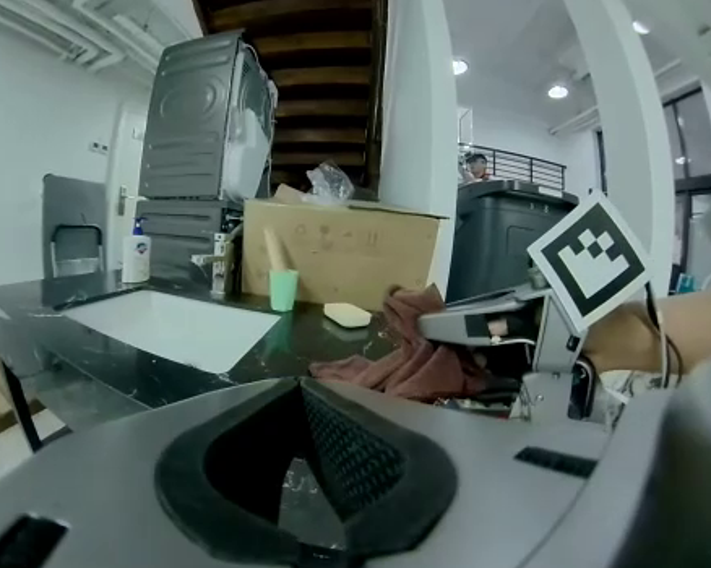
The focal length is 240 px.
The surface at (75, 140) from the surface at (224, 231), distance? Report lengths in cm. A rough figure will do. 212
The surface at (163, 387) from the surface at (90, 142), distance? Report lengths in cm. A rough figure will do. 278
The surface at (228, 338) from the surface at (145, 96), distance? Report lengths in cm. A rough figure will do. 330
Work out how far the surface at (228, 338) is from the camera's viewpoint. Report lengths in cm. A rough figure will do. 40
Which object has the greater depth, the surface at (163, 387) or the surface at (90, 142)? surface at (90, 142)
